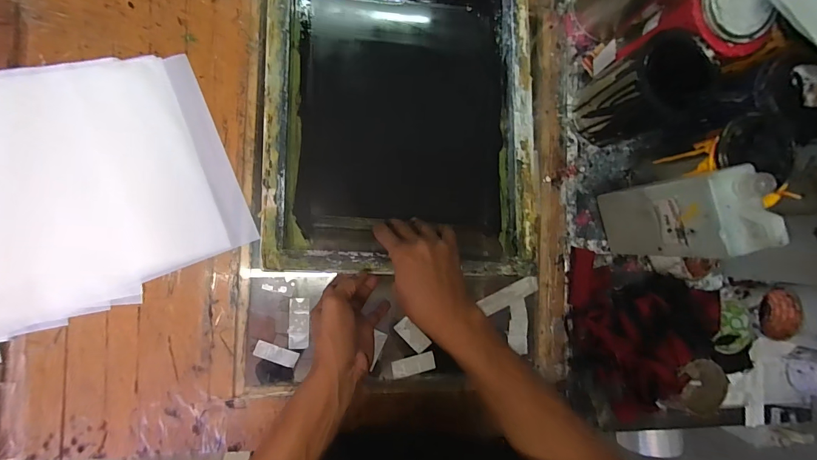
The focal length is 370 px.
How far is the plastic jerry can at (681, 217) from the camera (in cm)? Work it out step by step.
Endpoints: (602, 223), (776, 187)
True size: about 22.6 cm
Size in the image = sqrt((776 - 602)^2 + (223 - 187)^2) = 178 px
Depth = focal length * true size / size in the image = 370 * 22.6 / 178 = 47.0 cm
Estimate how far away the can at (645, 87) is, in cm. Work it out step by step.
Endpoints: (584, 139), (708, 55)
True size: about 20.5 cm
Size in the image = sqrt((708 - 584)^2 + (139 - 55)^2) = 150 px
Depth = focal length * true size / size in the image = 370 * 20.5 / 150 = 50.6 cm
